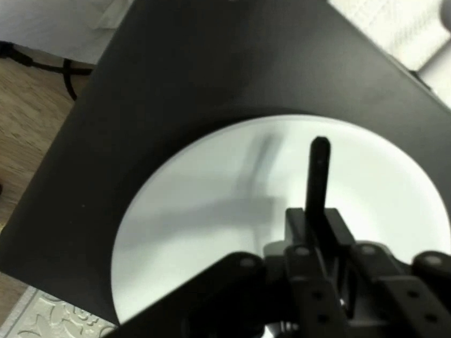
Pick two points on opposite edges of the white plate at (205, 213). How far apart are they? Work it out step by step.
Physical size ≈ 14.2 cm
Edges: (116, 235), (423, 171)
Size in the image = √((423 - 116)² + (235 - 171)²) = 314 px
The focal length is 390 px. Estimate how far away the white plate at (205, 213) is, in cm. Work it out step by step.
Distance from the camera = focal length · physical size / size in the image = 390 · 14.2 / 314 = 17.6 cm
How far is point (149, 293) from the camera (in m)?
0.190
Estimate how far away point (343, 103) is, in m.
0.184
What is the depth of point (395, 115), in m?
0.188
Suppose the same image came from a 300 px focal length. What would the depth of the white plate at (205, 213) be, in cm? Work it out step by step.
Distance from the camera = focal length · physical size / size in the image = 300 · 14.2 / 314 = 13.6 cm
